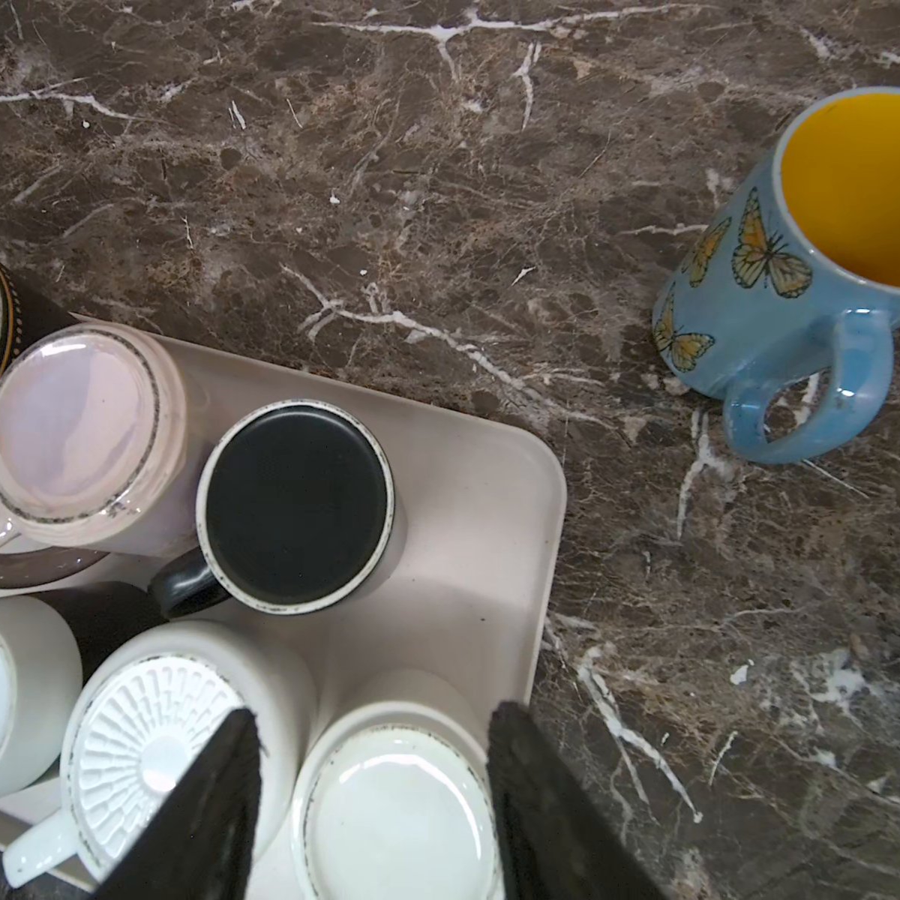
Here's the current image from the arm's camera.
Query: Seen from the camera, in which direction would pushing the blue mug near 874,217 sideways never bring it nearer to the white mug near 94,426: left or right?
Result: Right.
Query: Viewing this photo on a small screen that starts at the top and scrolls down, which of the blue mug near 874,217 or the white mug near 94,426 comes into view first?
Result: The blue mug.
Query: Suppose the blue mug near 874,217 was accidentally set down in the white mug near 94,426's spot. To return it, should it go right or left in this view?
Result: Right.
